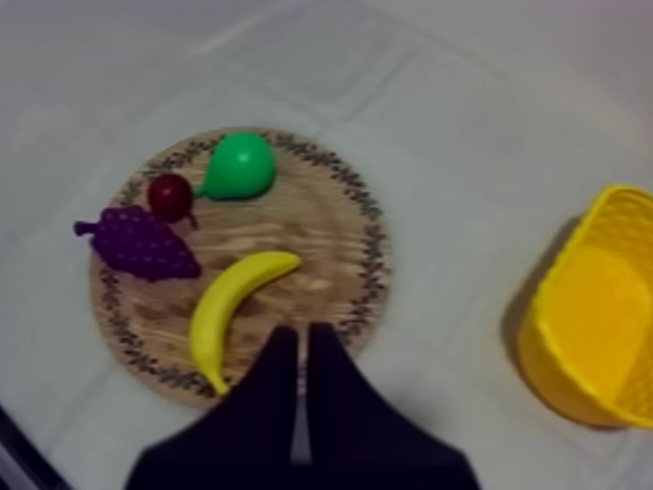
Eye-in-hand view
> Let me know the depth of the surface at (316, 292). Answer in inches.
19.0 inches
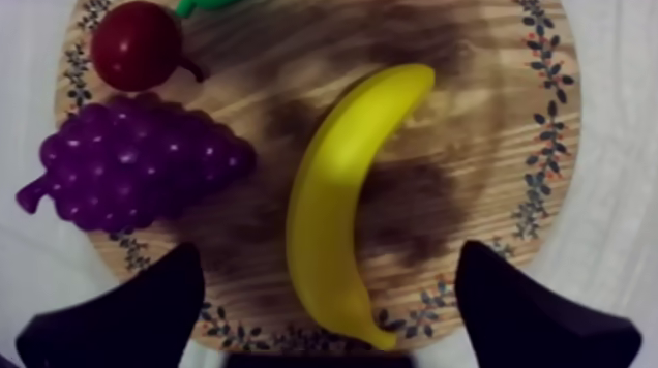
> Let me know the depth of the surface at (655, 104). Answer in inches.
7.8 inches
